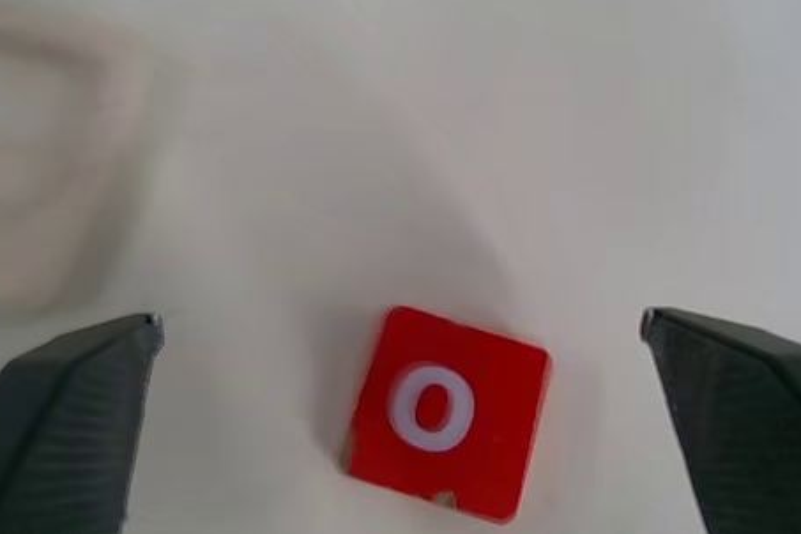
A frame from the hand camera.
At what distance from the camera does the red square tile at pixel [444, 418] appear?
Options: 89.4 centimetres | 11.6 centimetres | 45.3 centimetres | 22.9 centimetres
11.6 centimetres
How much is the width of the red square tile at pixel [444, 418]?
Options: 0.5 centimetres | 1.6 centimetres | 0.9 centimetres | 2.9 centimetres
2.9 centimetres
